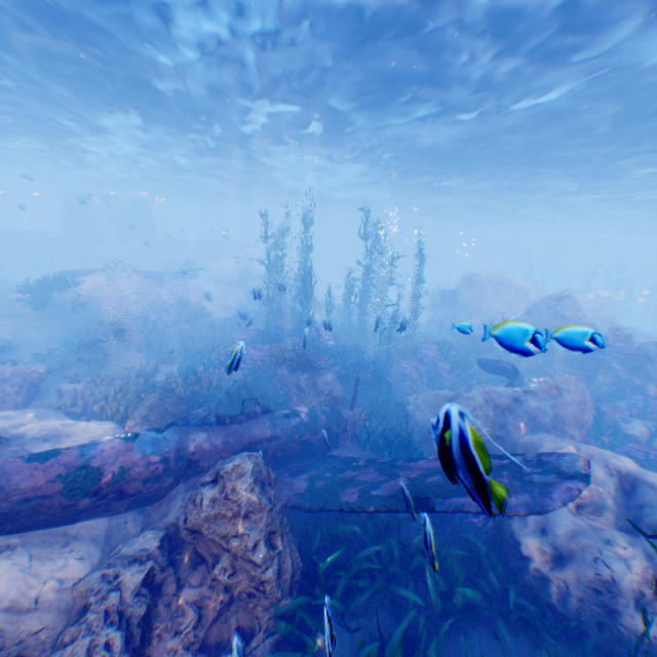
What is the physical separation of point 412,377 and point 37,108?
2646 cm

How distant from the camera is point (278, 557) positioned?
479 cm

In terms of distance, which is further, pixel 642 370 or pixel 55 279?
pixel 55 279

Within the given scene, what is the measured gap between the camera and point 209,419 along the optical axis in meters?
6.97

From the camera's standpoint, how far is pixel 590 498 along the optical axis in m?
6.14

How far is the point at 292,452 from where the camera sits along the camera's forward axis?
8.25 m

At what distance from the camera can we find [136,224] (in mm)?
42406

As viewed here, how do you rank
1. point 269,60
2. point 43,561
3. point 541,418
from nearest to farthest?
point 43,561 < point 541,418 < point 269,60

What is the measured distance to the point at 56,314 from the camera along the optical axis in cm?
1714

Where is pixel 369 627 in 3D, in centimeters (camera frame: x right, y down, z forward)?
(58, 425, 466)

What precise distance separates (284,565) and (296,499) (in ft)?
4.01

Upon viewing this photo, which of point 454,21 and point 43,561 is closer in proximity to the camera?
point 43,561

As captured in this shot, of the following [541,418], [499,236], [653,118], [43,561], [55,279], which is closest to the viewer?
[43,561]

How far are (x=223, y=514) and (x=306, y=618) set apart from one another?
212 centimetres

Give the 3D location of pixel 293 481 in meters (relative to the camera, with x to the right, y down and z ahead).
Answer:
(-0.75, 3.27, 6.99)

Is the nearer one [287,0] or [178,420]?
[178,420]

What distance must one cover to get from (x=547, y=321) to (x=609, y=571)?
50.3 ft

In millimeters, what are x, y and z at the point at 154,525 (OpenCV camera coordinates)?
(-2878, 3252, 5434)

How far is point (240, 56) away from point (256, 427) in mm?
13850

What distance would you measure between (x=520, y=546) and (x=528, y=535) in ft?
0.77

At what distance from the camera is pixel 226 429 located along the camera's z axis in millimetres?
7098

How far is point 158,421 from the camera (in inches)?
319

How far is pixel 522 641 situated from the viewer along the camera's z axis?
4.91 m
